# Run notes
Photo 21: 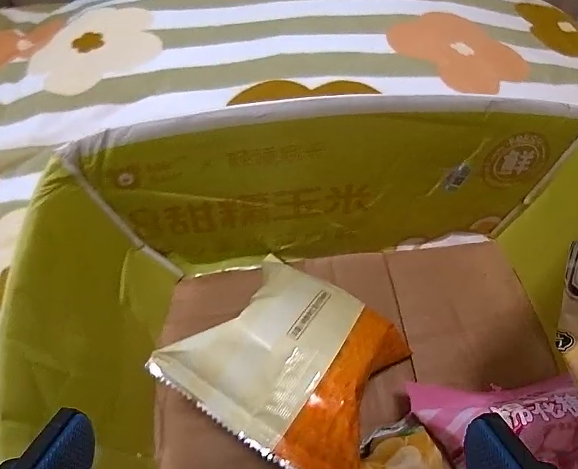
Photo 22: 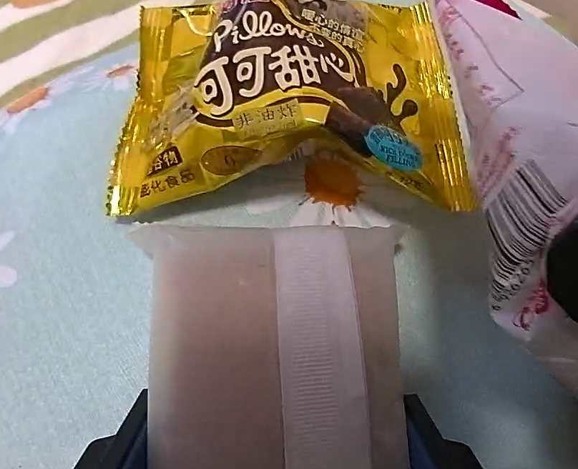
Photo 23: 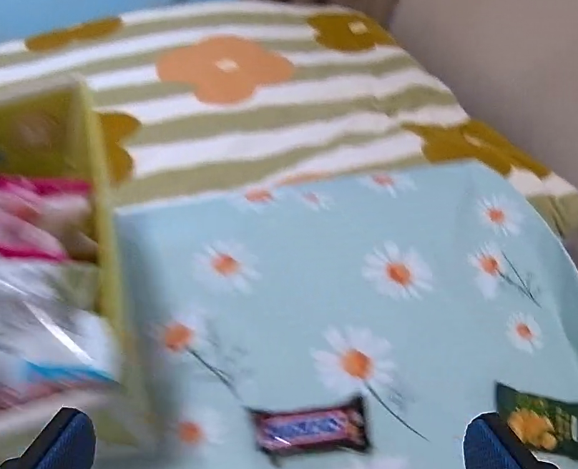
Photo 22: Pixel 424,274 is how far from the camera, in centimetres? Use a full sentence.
The range from the camera to pixel 424,274 is 14.4 cm.
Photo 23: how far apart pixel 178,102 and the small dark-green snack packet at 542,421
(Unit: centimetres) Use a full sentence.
The 3D distance between pixel 178,102 and the small dark-green snack packet at 542,421 comes to 78.3 cm.
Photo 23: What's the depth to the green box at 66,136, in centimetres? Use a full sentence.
From where the picture was taken, the green box at 66,136 is about 32.3 cm away.
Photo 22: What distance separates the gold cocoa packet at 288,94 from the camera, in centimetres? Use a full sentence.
By my estimate, the gold cocoa packet at 288,94 is 11.6 cm from the camera.
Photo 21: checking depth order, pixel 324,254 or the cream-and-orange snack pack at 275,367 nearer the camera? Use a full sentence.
Between pixel 324,254 and the cream-and-orange snack pack at 275,367, the one more in the foreground is the cream-and-orange snack pack at 275,367.
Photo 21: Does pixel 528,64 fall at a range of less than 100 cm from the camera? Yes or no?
yes
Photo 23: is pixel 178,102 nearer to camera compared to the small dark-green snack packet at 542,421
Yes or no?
no
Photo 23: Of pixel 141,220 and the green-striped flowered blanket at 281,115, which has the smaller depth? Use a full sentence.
Between pixel 141,220 and the green-striped flowered blanket at 281,115, the one closer to the camera is pixel 141,220.
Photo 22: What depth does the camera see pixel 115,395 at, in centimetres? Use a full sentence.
The distance between the camera and pixel 115,395 comes out to 11.4 cm.
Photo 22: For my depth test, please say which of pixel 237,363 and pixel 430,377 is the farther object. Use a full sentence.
Of pixel 237,363 and pixel 430,377, the one sitting further away is pixel 430,377.
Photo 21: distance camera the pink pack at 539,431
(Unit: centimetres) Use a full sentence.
The pink pack at 539,431 has a depth from the camera of 16.3 cm.
